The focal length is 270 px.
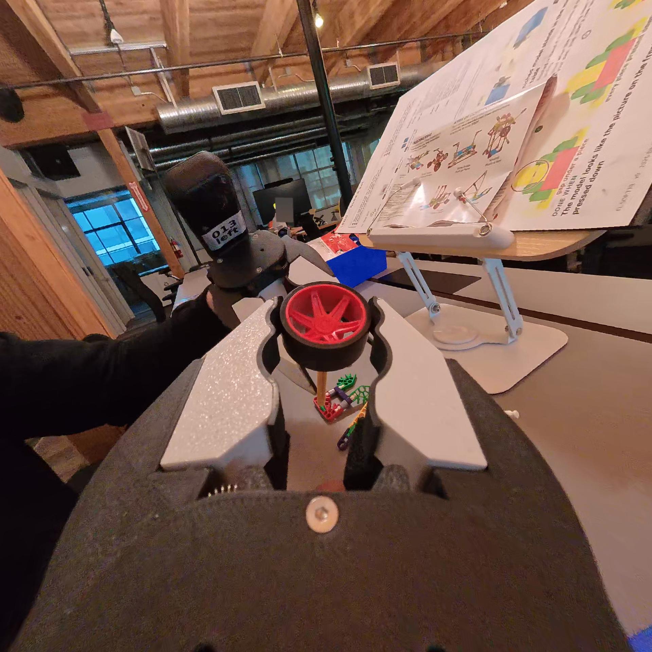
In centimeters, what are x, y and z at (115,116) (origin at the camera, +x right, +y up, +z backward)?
(-302.9, 301.4, -393.9)

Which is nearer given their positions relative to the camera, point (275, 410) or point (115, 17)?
point (275, 410)

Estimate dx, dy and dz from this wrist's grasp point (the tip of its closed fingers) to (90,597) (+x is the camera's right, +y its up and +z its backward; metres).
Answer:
(-0.035, -0.055, 0.112)

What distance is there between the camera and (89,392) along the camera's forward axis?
36.4 cm

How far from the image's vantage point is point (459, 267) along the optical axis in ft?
2.23

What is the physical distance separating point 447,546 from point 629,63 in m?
0.36

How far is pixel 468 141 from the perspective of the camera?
0.31 meters

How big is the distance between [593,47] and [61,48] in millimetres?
4655

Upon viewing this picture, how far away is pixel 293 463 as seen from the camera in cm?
29.5

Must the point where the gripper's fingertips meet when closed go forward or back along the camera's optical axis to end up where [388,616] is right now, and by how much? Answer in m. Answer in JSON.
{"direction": "back", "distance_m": 0.114}

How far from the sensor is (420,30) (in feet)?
14.36

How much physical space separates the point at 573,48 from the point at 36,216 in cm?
568.7

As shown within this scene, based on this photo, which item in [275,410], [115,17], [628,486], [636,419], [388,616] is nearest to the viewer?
[388,616]

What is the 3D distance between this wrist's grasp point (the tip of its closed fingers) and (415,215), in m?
0.26

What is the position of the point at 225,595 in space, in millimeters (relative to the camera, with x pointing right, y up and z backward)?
(-15, -40, -40)

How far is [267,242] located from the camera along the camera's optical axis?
0.25 meters

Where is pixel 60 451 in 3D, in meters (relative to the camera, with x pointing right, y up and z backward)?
(-1.881, -0.893, -1.941)

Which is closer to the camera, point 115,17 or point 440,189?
point 440,189

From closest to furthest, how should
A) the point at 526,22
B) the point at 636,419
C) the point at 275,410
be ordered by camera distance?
the point at 275,410, the point at 636,419, the point at 526,22

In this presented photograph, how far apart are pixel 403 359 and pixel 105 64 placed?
18.088 feet

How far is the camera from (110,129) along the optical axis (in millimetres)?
3977

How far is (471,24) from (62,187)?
24.986 feet

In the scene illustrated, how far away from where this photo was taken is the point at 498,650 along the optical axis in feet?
0.12

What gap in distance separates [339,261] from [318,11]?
5187mm

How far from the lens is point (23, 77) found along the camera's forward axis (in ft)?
10.61

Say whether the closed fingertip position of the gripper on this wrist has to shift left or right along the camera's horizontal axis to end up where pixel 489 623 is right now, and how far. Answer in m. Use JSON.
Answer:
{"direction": "right", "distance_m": 0.022}
